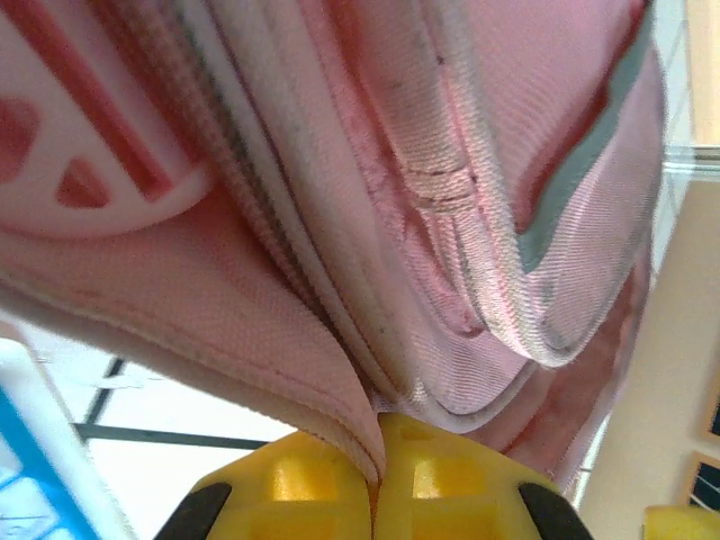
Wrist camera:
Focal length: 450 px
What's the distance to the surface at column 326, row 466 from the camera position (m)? I'd say 0.071 m.
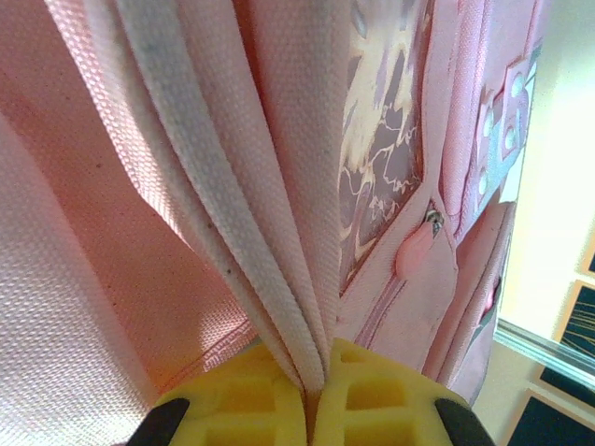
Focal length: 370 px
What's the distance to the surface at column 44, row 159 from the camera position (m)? I'd say 0.061 m.
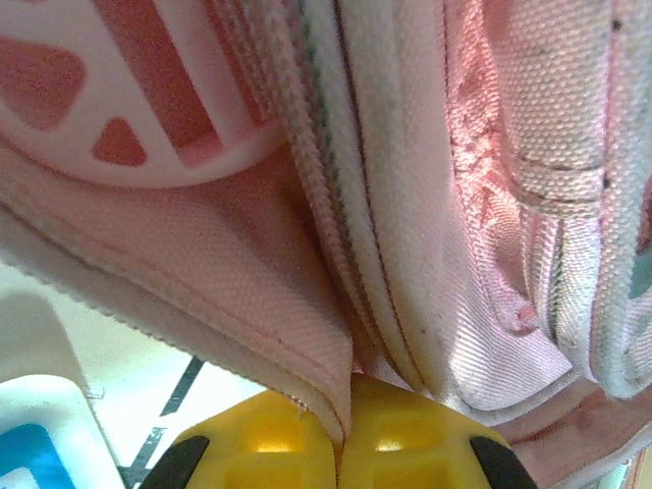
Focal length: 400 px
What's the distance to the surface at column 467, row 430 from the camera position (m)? I'd say 0.067 m.
